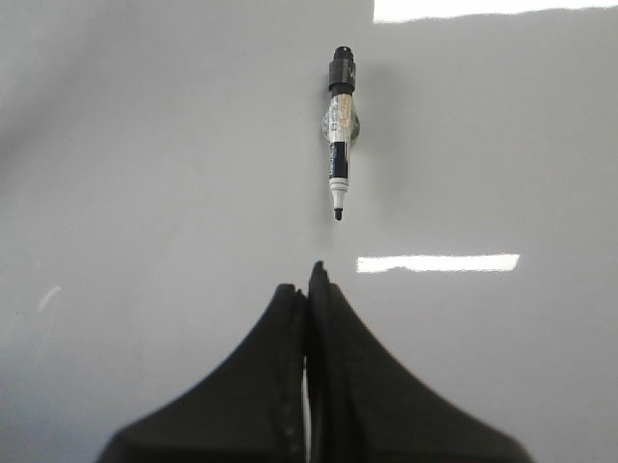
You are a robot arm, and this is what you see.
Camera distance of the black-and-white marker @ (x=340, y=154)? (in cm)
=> around 34.6 centimetres
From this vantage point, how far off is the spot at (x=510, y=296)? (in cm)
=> around 35.0 centimetres
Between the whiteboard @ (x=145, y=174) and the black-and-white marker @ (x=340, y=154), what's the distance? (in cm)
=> around 15.7 centimetres
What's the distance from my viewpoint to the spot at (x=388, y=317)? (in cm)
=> around 35.0 centimetres
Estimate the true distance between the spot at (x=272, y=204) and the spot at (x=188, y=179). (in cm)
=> around 7.0 centimetres
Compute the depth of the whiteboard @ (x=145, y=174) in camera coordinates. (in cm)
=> around 37.8 centimetres
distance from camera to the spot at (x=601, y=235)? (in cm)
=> around 35.6 centimetres
